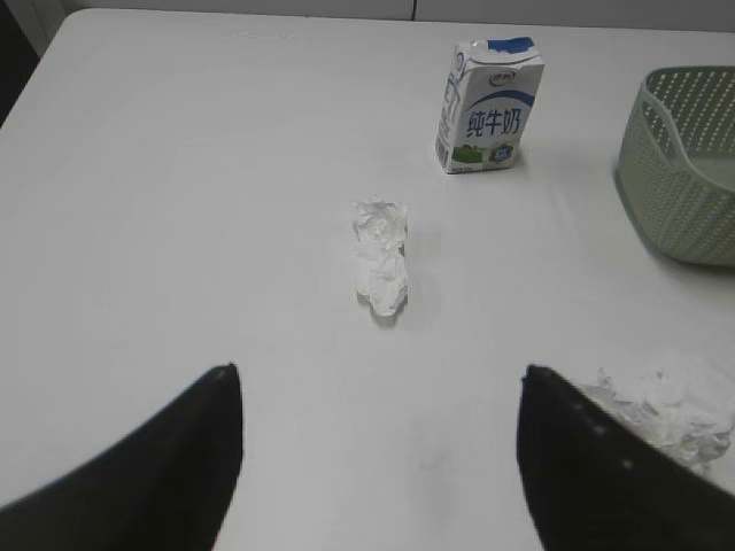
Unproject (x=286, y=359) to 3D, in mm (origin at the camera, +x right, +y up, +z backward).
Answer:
(-55, -70, -381)

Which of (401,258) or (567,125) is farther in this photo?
(567,125)

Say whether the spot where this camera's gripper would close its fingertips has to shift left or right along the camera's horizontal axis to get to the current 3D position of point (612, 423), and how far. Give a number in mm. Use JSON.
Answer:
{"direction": "right", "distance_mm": 37}

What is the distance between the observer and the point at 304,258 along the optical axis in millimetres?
438

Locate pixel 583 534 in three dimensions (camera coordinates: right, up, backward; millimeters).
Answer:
(33, -43, -87)

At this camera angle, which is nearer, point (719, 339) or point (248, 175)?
point (719, 339)

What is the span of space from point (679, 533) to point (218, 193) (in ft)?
1.488

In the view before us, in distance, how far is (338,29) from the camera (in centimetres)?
67.0

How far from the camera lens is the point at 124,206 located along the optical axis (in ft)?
1.521

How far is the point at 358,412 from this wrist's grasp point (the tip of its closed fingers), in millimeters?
248

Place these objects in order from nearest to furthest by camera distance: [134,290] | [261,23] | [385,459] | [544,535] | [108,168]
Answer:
[544,535], [385,459], [134,290], [108,168], [261,23]

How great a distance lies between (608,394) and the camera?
356 mm

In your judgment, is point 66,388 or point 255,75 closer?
point 66,388

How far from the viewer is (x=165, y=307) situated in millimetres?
403

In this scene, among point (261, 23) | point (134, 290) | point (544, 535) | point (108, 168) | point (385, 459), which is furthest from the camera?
point (261, 23)

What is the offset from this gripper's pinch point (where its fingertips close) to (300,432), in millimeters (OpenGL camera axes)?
(-44, -73, -231)

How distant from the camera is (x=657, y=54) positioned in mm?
673

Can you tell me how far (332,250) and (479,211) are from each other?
0.422 feet

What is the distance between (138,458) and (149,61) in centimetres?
60.5

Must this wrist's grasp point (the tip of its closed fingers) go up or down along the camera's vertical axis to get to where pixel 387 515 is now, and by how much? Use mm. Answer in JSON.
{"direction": "down", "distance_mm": 112}

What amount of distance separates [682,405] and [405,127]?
334mm

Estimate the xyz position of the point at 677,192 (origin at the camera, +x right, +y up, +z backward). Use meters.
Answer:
(0.222, 0.046, -0.409)

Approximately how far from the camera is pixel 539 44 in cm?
66.3

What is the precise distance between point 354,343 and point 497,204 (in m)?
0.181

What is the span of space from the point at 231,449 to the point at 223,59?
0.576m

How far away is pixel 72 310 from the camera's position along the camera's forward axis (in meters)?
0.397

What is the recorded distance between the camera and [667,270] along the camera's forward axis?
1.473 feet
